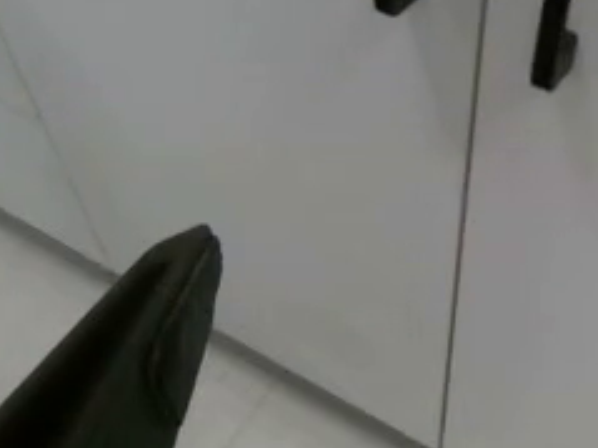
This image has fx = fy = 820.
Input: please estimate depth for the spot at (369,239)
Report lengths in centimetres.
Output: approx. 52.9 cm
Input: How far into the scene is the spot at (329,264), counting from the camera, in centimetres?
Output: approx. 58.9 cm
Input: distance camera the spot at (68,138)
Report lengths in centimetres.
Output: approx. 72.4 cm
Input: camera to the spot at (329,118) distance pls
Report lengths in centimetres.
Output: approx. 46.9 cm
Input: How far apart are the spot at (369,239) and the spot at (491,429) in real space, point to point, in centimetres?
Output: approx. 19.7 cm
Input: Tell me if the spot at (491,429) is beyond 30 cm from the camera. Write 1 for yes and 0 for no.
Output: 1
